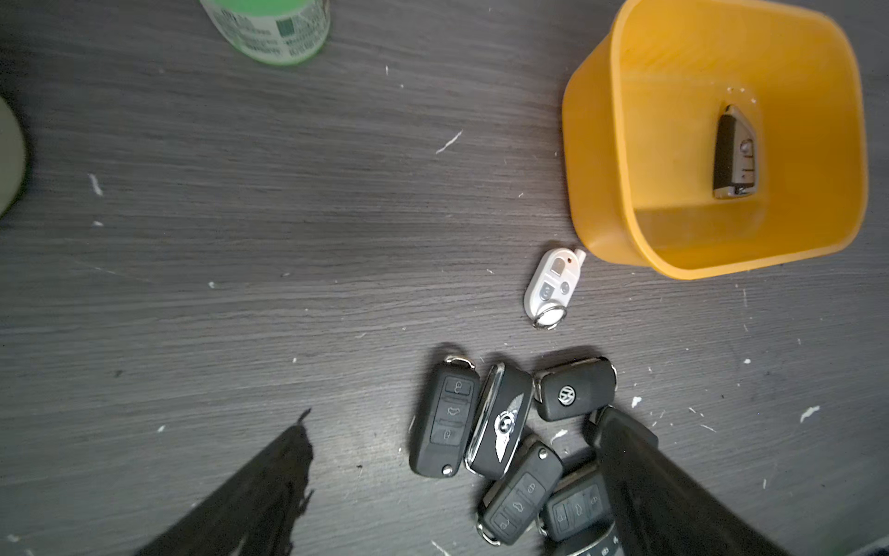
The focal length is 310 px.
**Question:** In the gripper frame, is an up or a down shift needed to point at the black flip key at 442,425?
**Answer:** Go down.

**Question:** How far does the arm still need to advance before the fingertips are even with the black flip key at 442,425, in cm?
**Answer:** Something like 6.6 centimeters.

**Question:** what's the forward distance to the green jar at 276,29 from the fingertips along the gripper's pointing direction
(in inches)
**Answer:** About 4.8 inches, forward only.

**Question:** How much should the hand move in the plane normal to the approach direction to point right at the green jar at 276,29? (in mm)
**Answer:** Move 86 millimeters to the left and 117 millimeters up.

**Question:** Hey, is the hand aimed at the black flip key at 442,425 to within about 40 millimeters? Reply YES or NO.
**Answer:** NO

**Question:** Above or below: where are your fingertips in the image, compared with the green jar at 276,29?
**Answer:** The fingertips appear below the green jar at 276,29 in the image.

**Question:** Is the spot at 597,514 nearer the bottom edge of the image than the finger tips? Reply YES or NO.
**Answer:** YES.

